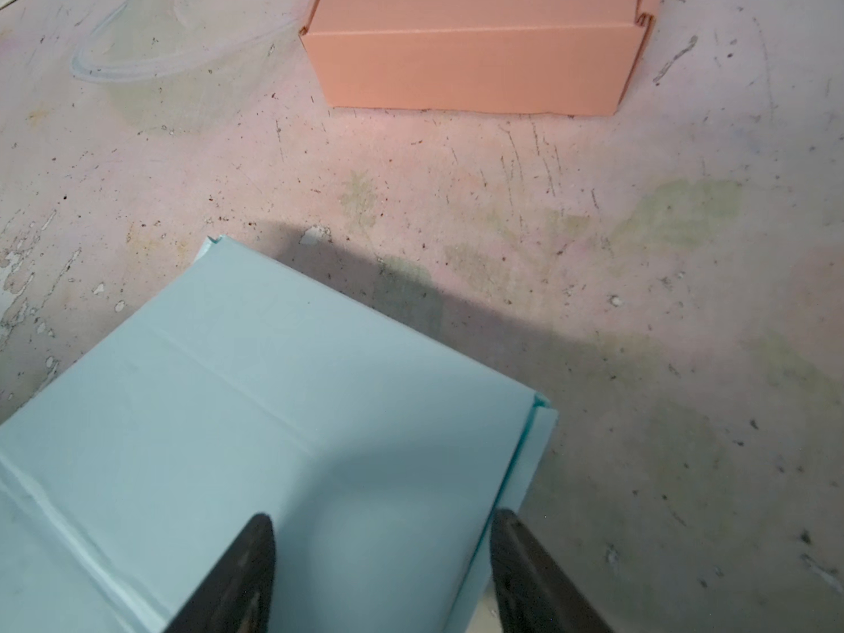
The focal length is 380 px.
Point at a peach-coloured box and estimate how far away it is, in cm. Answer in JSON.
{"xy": [427, 32], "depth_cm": 16.7}
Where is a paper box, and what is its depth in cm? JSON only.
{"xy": [257, 397], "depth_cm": 12.3}
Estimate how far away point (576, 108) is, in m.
0.178
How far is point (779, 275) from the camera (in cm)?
14.5
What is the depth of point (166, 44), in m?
0.290
